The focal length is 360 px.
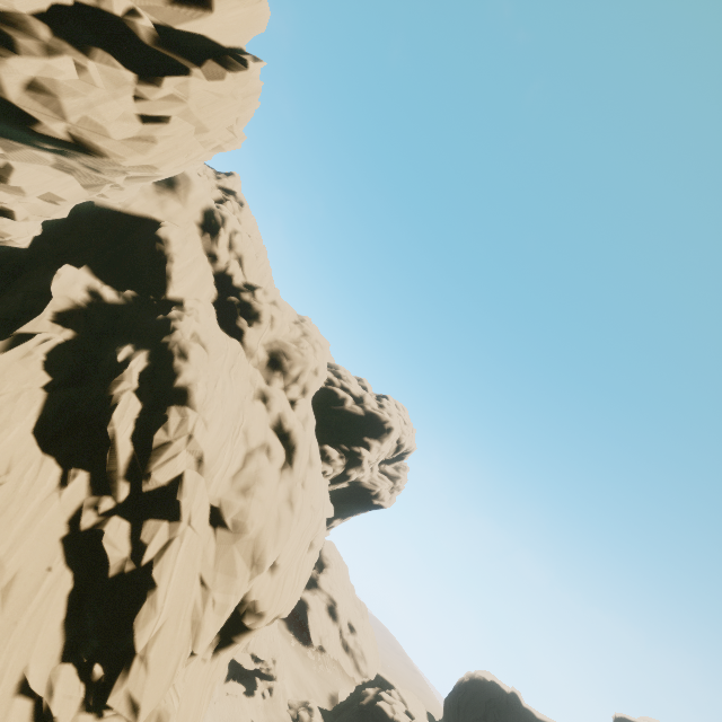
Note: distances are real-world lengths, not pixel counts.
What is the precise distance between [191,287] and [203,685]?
26044 millimetres

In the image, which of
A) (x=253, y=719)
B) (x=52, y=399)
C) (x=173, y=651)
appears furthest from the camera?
(x=253, y=719)

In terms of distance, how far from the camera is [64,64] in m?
10.4

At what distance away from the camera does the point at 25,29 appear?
393 inches

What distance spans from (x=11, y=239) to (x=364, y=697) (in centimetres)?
7172

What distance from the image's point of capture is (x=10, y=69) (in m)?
9.78

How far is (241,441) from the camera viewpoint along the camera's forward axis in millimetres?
23969

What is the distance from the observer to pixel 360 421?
47156 millimetres

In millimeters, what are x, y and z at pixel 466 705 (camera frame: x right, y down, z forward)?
(18499, 60444, 63312)

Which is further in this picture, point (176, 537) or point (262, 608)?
point (262, 608)

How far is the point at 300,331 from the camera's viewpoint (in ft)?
123

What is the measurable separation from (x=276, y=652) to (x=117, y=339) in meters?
66.8

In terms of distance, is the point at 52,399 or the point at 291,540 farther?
the point at 291,540

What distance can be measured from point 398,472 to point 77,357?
5099 centimetres

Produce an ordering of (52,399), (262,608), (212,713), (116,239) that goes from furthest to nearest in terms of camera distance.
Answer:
(212,713)
(116,239)
(262,608)
(52,399)

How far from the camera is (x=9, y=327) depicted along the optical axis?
766 inches

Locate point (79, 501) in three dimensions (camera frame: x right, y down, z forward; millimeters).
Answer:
(-12682, 6328, 16266)

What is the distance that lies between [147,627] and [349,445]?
3171 cm

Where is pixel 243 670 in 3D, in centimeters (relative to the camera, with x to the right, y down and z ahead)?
(-1910, 5018, 5850)

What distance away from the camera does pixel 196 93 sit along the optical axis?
13.1 metres

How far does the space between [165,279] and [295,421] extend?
1435cm

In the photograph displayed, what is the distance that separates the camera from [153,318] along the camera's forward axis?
24.0m

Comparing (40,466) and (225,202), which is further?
(225,202)
